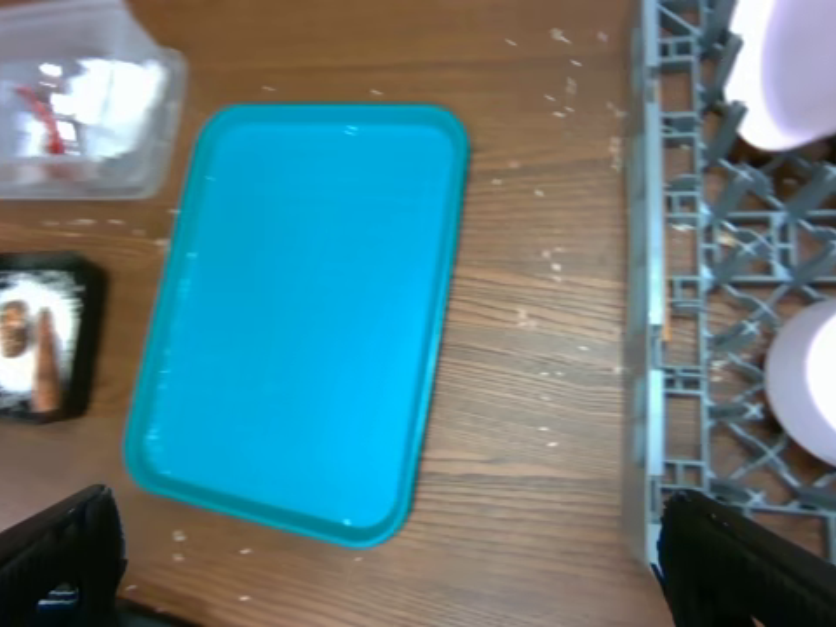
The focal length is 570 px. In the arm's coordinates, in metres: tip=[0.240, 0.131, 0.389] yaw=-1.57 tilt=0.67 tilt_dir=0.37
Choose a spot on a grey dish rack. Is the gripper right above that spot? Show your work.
Grey dish rack: pixel (755, 241)
Where the gripper would land: (522, 442)
Offset right in the image ≈ 0.179 m
Offset up in the image ≈ 0.152 m
Image right, in the arm's axes = (cos(yaw), sin(yaw)) = (cos(-1.57), sin(-1.57)) = (0.001, -1.000)
Image up, in the arm's axes = (-sin(yaw), cos(yaw)) = (1.000, 0.001)
Move = offset right × image right + offset up × image up = 0.179 × (0.001, -1.000) + 0.152 × (1.000, 0.001) = (0.152, -0.179) m
Target = tip + move = (0.240, 0.131) + (0.152, -0.179) = (0.392, -0.048) m
Length of the move = √(0.152² + (-0.179)²) = 0.235 m
Lined up (within 0.02 m)? 0.235 ≥ 0.02, so no
